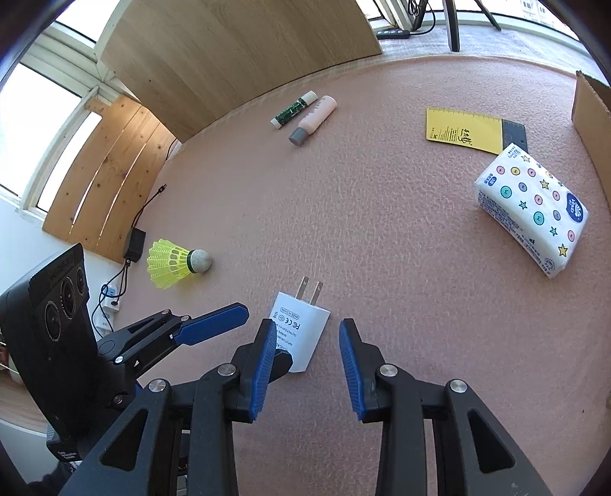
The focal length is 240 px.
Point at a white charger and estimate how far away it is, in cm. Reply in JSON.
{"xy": [300, 321], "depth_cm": 14.7}
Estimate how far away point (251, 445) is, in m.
0.157
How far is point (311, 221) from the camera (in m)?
0.197
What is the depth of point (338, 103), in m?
0.234
